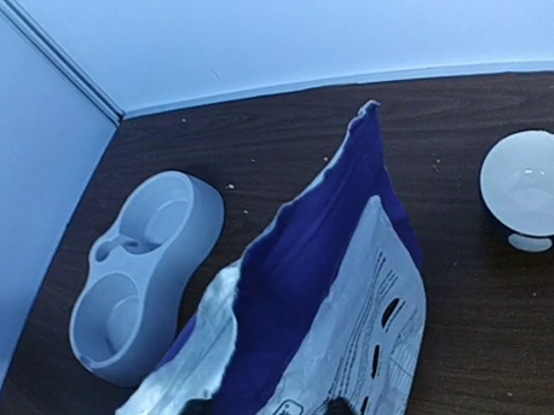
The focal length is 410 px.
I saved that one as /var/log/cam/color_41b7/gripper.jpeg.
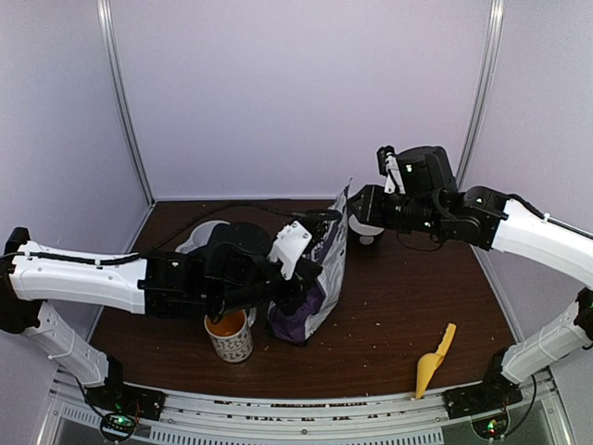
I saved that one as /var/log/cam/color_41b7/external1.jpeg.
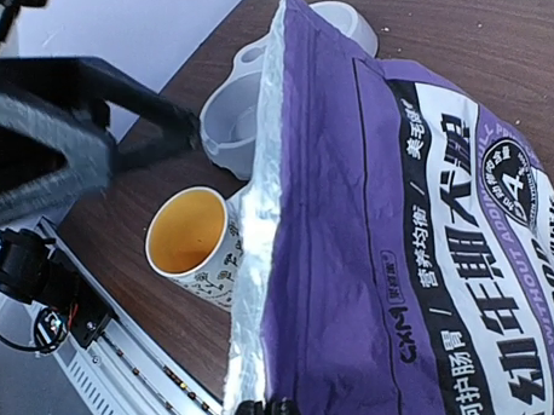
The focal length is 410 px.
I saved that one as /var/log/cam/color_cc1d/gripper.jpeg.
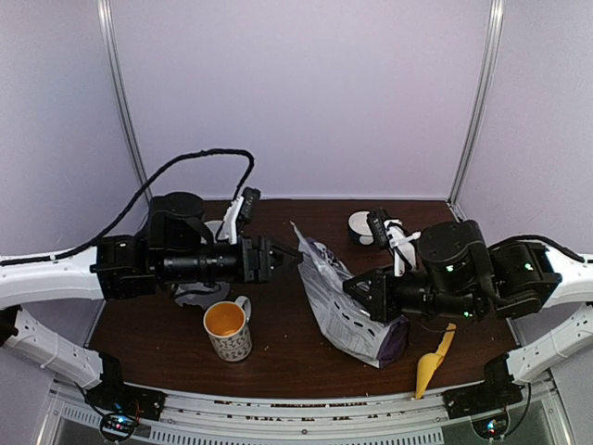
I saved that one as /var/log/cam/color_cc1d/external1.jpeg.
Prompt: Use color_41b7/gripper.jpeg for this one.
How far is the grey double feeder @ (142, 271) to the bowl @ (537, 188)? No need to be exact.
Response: 45 centimetres.

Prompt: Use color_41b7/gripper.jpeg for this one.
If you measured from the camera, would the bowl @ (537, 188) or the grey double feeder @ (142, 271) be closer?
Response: The bowl.

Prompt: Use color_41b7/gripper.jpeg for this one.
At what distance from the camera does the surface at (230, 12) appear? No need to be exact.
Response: 55 centimetres.

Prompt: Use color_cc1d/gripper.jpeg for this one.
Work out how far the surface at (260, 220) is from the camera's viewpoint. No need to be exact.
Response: 12 centimetres.

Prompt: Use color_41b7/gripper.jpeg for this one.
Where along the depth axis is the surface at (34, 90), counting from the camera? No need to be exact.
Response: 69 centimetres.

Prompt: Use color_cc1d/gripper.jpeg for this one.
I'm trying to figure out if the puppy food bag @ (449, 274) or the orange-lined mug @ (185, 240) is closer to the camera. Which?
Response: The puppy food bag.

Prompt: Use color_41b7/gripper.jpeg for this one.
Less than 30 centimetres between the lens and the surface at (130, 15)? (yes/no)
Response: No.

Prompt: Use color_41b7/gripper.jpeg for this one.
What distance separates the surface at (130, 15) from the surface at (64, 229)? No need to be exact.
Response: 41 centimetres.

